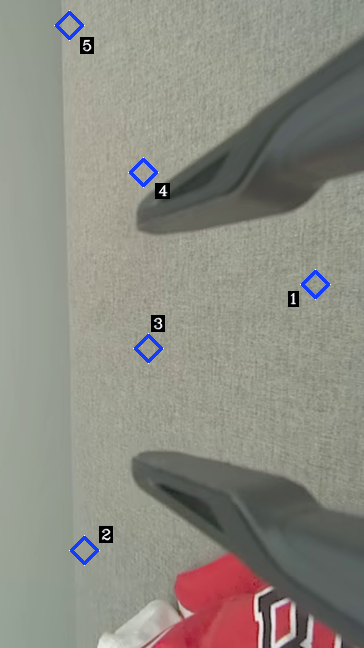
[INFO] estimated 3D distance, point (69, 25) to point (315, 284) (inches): 12.7
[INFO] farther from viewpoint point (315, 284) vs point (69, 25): point (69, 25)
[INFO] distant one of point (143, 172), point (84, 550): point (84, 550)
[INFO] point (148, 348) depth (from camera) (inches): 14.3
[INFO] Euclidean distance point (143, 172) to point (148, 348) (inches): 4.5
